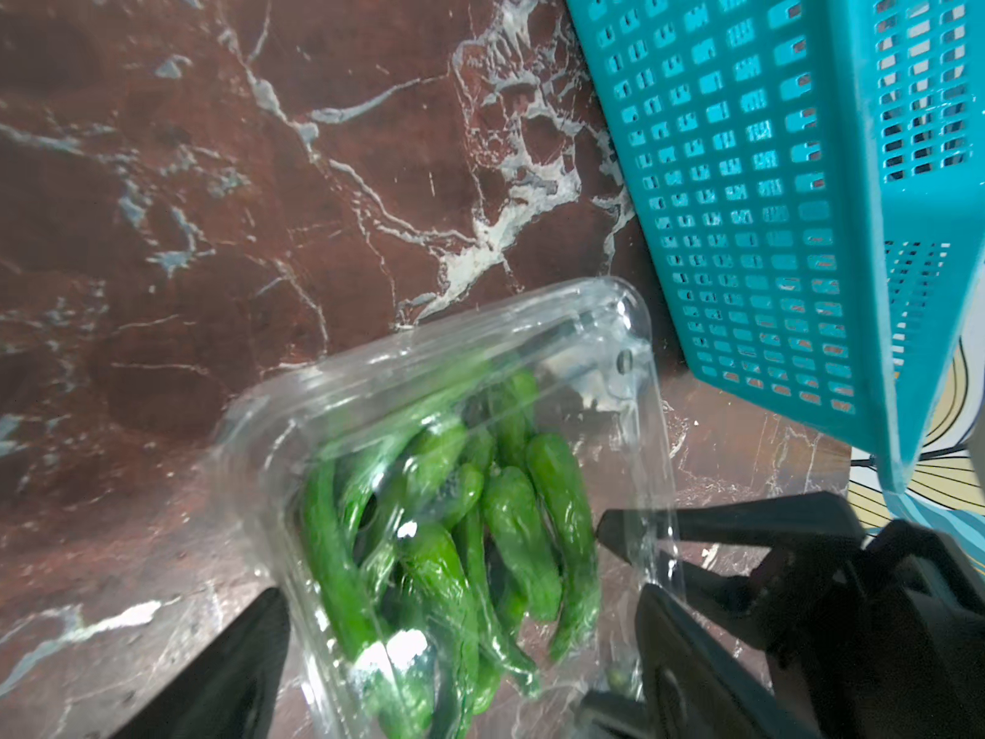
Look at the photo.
Would a gripper entering from the right border of the photo reach the teal basket at x=803, y=121 sooner than one entering from the left border?
1) no 2) yes
2) yes
Imagine arms parked at each side of the frame. Which arm, left or right, would need to stretch more to reach the teal basket at x=803, y=121?
1) right 2) left
2) left
